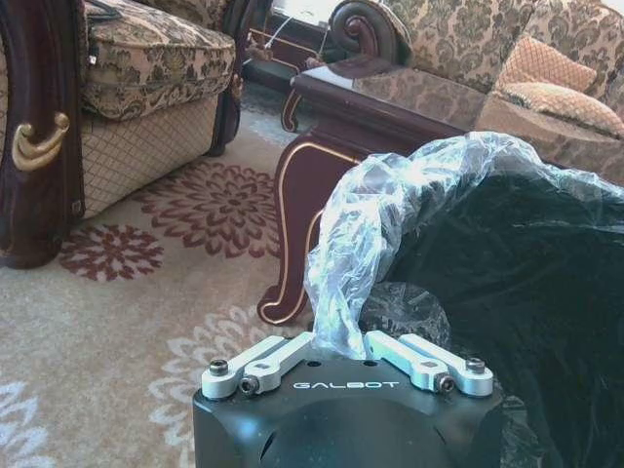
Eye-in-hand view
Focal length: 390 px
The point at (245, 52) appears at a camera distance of 1.3 metres.
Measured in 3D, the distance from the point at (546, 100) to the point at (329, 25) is 1.0 metres.
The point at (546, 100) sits 1.6 metres from the camera.
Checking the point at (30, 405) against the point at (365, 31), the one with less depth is the point at (30, 405).
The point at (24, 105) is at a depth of 0.6 metres.
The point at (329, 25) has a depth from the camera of 1.7 metres.
